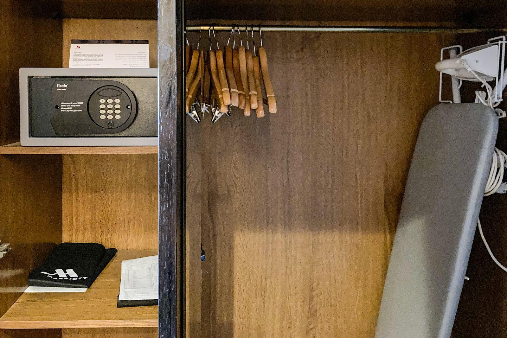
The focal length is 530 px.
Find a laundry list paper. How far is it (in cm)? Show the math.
Location: (109, 54)
Edge pixels: (70, 54), (148, 54)
Span in the image = 148 - 70 = 78 px
Physical span ≈ 20.9 cm
Depth = focal length × physical span / span in the image = 530 × 20.9 / 78 = 142.0 cm
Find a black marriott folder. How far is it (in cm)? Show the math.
Location: (72, 266)
Edge pixels: (28, 280), (117, 251)
Span in the image = √((117 - 28)² + (280 - 251)²) = 94 px
Physical span ≈ 25.3 cm
Depth = focal length × physical span / span in the image = 530 × 25.3 / 94 = 142.6 cm
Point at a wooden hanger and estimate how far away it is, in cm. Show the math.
Location: (244, 78)
Edge pixels: (242, 43), (248, 115)
Span in the image = √((248 - 242)² + (115 - 43)²) = 72 px
Physical span ≈ 19.5 cm
Depth = focal length × physical span / span in the image = 530 × 19.5 / 72 = 143.5 cm
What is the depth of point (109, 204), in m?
1.622
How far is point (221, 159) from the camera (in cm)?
168.7
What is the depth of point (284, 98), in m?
1.687
